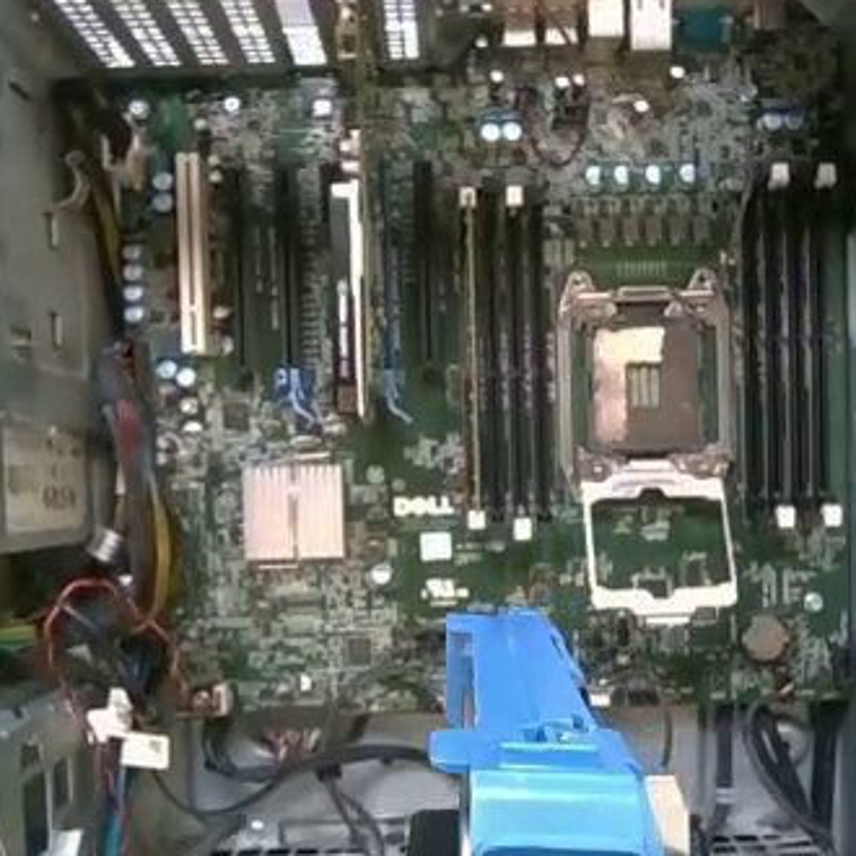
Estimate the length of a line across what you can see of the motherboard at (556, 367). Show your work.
Physical span ≈ 30.9 cm
Opposite edges: (148, 377), (840, 361)
Apparent span = √((840 − 148)² + (377 − 361)²) = 692 px
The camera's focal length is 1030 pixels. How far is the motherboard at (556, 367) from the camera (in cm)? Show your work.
Depth = focal length × physical span ÷ apparent span = 1030 × 30.9 ÷ 692 = 46.0 cm
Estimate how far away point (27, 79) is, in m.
0.377
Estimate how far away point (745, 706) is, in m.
0.481
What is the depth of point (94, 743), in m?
0.413
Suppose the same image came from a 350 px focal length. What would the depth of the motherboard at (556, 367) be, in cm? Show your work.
Depth = focal length × physical span ÷ apparent span = 350 × 30.9 ÷ 692 = 15.6 cm
